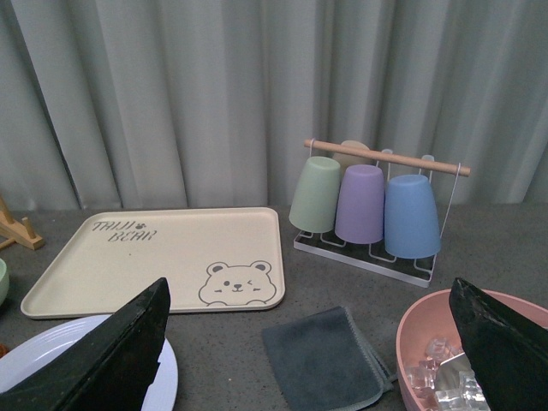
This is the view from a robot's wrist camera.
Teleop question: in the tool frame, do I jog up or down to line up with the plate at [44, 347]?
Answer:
Down
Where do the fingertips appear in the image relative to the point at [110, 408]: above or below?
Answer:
Above
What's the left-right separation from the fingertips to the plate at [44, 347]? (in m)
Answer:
0.286 metres to the left
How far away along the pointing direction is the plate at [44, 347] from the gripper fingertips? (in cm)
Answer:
Approx. 19.3 centimetres
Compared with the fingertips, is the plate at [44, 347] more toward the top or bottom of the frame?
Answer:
Bottom
